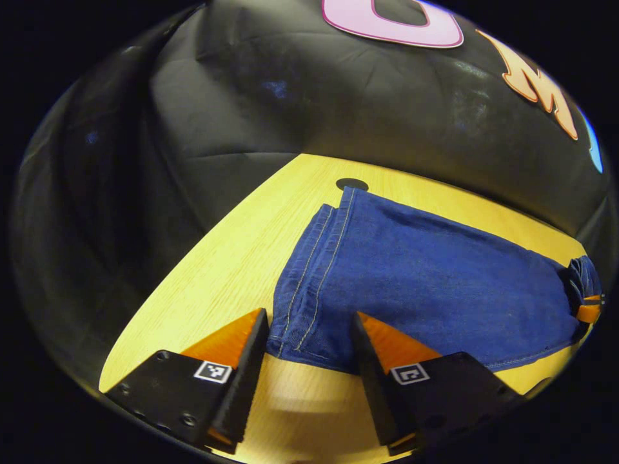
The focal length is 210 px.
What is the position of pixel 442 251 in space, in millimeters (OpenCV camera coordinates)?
(145, 23, 190)

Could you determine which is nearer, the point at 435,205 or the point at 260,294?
the point at 260,294

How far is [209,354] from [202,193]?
47.5 cm

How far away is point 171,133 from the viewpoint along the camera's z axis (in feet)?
1.13

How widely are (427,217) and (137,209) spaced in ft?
1.88

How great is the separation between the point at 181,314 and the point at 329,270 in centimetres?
12.8

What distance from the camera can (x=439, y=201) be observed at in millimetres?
308

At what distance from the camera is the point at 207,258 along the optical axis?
0.17 m

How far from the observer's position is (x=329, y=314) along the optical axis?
0.442 feet

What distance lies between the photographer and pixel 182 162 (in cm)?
39.7

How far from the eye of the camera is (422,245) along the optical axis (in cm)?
19.6

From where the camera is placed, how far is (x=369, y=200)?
243mm

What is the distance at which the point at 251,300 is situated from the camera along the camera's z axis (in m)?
0.15

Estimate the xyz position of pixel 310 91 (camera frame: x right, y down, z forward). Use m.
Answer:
(0.000, -0.296, 0.300)

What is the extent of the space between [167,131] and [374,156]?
0.46 meters

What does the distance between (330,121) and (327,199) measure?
203mm

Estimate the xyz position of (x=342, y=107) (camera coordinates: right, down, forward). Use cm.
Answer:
(5.8, -26.0, 31.1)

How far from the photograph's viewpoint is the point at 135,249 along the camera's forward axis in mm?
358

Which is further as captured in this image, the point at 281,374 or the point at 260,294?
the point at 260,294

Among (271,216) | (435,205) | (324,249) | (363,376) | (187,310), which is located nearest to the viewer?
(363,376)

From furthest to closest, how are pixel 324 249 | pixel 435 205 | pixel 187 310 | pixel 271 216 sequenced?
pixel 435 205, pixel 271 216, pixel 324 249, pixel 187 310

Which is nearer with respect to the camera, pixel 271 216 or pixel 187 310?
pixel 187 310

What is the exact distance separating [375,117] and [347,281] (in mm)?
332
